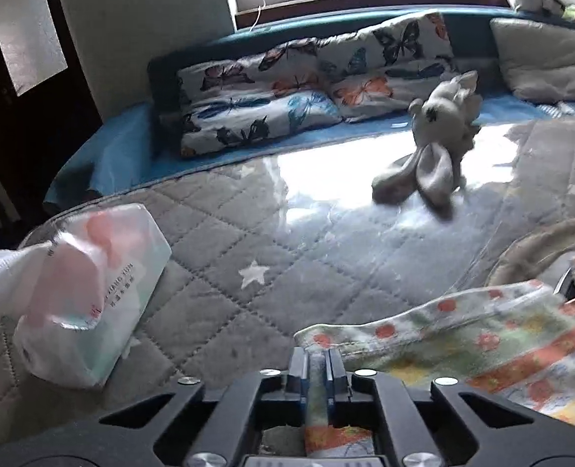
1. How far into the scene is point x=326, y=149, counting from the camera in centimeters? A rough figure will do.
38 cm
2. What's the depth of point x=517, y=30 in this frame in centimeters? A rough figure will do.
129 cm
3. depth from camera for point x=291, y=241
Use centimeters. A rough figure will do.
27 cm
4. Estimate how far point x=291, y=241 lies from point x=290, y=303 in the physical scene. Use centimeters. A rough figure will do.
6 cm
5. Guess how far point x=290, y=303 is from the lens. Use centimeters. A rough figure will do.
22 cm
